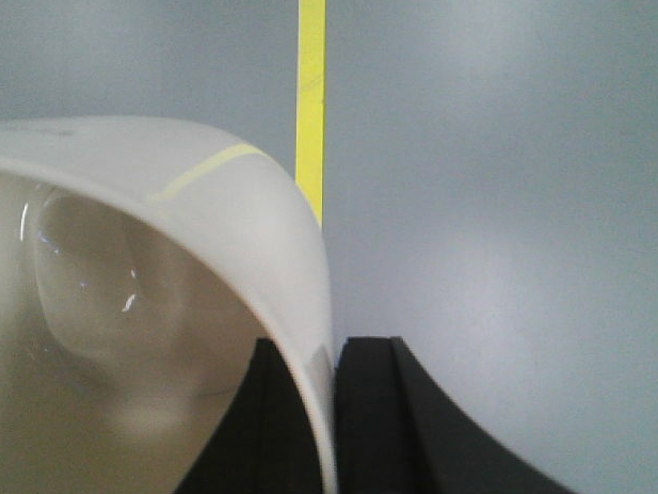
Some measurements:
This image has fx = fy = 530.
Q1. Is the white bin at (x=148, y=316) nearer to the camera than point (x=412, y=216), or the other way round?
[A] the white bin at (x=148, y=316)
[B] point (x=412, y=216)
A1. [A] the white bin at (x=148, y=316)

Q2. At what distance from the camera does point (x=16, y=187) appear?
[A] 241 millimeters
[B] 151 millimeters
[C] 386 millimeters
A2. [B] 151 millimeters

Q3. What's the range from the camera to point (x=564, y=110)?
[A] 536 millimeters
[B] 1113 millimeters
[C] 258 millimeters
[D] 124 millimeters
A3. [B] 1113 millimeters

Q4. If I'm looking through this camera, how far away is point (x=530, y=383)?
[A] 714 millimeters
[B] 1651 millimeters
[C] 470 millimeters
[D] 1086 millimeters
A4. [D] 1086 millimeters

